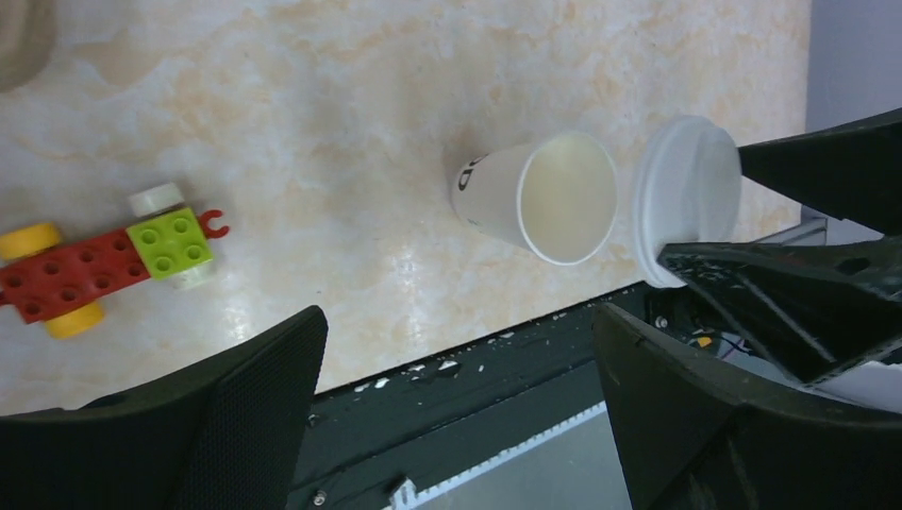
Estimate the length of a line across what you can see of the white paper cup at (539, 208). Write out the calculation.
Real size ≈ 8.1 cm
Edge pixels: (522, 144), (554, 262)
Apparent size = √((554 - 522)² + (262 - 144)²) = 122 px
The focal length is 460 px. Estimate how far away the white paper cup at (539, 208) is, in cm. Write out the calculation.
Distance = focal length · real size / apparent size = 460 · 8.1 / 122 = 30.5 cm
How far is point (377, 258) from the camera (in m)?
0.358
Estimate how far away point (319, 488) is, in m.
0.356
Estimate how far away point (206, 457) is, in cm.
7.8
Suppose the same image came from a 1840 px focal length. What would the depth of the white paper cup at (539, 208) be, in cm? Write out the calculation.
Distance = focal length · real size / apparent size = 1840 · 8.1 / 122 = 122.2 cm
